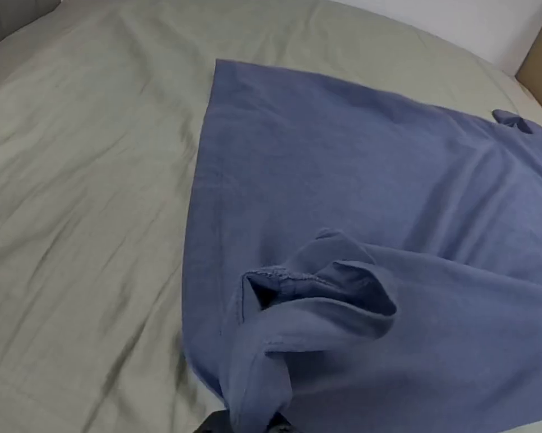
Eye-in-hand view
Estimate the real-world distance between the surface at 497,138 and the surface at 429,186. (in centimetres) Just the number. 22.3
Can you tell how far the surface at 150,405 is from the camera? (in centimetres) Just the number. 12.7
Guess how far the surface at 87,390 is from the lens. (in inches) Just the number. 4.9
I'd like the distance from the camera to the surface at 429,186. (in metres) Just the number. 0.275
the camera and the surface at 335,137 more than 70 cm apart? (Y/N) N
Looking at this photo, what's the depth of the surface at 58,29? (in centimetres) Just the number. 45.4
